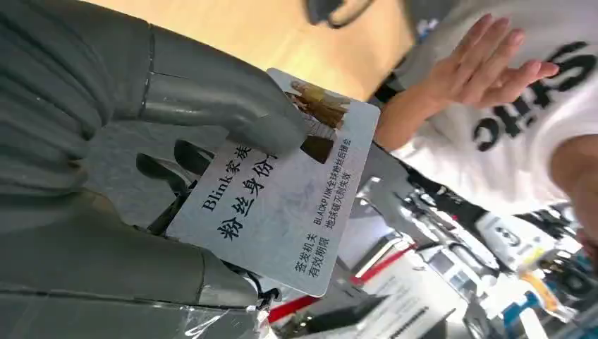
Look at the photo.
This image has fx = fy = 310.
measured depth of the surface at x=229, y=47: 0.33 metres
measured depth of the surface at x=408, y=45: 0.57 metres
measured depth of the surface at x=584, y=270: 1.50 metres
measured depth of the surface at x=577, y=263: 1.52 metres
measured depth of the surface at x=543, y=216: 1.55 metres
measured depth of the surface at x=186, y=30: 0.29 metres
